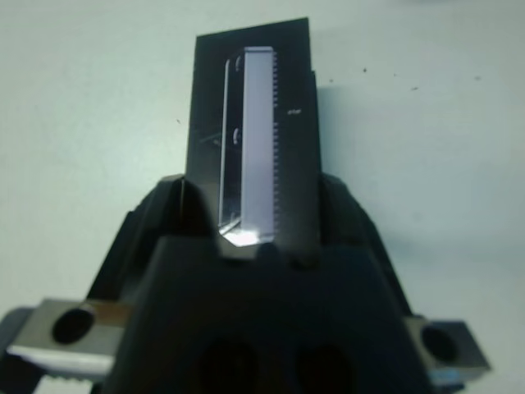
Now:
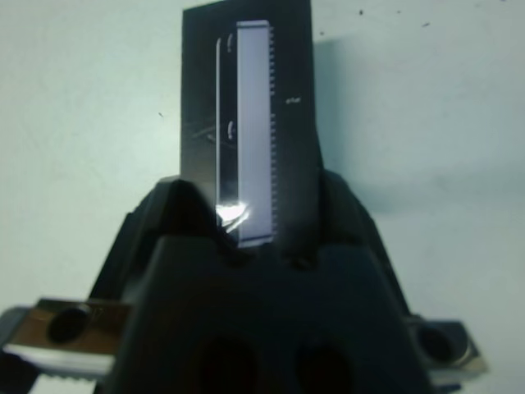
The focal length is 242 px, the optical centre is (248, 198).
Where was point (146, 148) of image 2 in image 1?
[154, 149]
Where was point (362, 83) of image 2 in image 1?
[358, 125]
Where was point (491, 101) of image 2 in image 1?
[464, 157]
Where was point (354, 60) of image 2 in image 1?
[354, 106]
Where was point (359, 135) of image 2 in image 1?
[351, 169]
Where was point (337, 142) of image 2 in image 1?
[332, 172]
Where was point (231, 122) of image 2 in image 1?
moved
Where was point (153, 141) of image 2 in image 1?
[163, 145]
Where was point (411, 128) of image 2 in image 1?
[396, 169]
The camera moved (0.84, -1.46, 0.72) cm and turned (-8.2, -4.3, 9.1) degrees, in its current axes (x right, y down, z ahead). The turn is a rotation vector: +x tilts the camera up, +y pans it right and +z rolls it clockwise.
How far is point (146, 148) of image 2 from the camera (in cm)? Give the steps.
In image 1: (154, 149)
Lens distortion: small
Without the rotation = (154, 149) rotated by (8.2, 4.3, -9.1) degrees = (162, 128)
Disparity in y = 128 - 148 = -20 px
Pixels from centre = 128 - 198 = -70 px
Depth = (focal length × move down - pixels from centre × move ahead) / disparity = (242 × (-1.46) - (-70) × 0.72) / (-20) = (-353.32 - (-50.4)) / (-20) = -302.92 / (-20) = 15.1 cm
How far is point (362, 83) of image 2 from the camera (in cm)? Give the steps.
In image 1: (358, 125)
Lens distortion: small
Without the rotation = (358, 125) rotated by (8.2, 4.3, -9.1) degrees = (371, 61)
Disparity in y = 61 - 83 = -22 px
Pixels from centre = 61 - 198 = -137 px
Depth = (focal length × move down - pixels from centre × move ahead) / disparity = (242 × (-1.46) - (-137) × 0.72) / (-22) = (-353.32 - (-98.64)) / (-22) = -254.68 / (-22) = 11.6 cm
